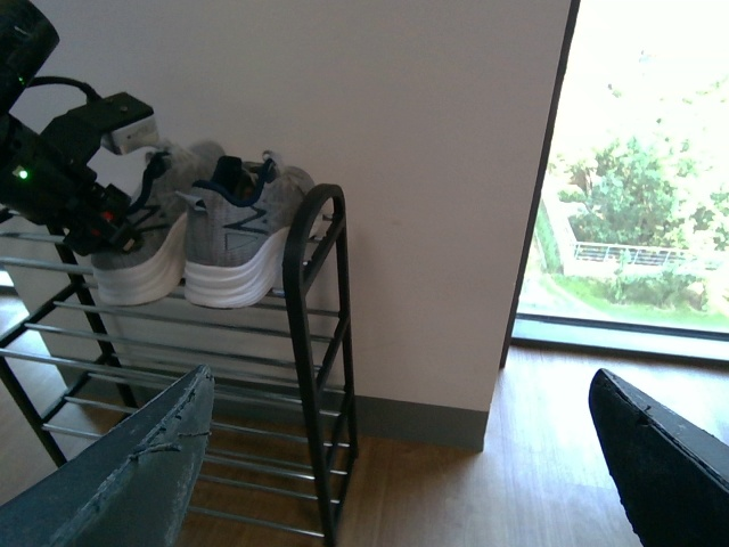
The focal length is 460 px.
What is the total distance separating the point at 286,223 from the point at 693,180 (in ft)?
3.126

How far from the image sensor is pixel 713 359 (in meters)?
1.107

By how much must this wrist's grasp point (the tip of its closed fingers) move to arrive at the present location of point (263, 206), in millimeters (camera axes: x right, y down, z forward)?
(-100, -88, 314)

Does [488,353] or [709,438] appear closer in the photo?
[709,438]

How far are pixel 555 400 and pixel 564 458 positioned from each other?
15.6 centimetres

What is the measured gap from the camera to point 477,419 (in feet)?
2.710

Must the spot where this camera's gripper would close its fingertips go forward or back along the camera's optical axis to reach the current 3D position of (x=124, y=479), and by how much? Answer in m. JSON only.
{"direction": "back", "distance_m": 0.033}

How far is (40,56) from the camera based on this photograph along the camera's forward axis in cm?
29.9

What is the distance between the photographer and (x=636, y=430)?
0.084 metres

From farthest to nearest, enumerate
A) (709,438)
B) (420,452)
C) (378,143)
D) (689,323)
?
(689,323) → (420,452) → (378,143) → (709,438)

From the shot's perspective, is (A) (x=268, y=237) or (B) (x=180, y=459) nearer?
(B) (x=180, y=459)

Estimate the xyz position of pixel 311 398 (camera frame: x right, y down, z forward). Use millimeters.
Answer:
(-54, 123, 466)

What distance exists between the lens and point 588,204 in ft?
3.397

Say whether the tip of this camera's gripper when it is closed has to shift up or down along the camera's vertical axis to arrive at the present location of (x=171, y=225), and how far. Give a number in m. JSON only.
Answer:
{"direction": "up", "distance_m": 0.071}

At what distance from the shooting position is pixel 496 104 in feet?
1.698

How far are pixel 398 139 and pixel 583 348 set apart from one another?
0.855 meters

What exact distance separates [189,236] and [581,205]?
0.919 metres

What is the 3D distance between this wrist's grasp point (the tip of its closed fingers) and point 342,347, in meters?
0.611

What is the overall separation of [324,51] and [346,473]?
2.255ft

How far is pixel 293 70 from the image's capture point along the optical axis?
20.76 inches

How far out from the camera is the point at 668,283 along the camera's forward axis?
3.687 ft

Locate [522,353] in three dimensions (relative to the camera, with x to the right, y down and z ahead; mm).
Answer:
(396, 189, 1139)

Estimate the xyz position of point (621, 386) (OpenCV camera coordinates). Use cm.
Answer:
(5.1, 2.2, 9.0)

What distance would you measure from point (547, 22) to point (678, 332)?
1047mm

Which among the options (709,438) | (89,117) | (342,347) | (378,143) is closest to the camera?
(709,438)

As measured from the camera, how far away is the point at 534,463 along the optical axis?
0.860 m

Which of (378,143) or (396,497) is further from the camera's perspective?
(396,497)
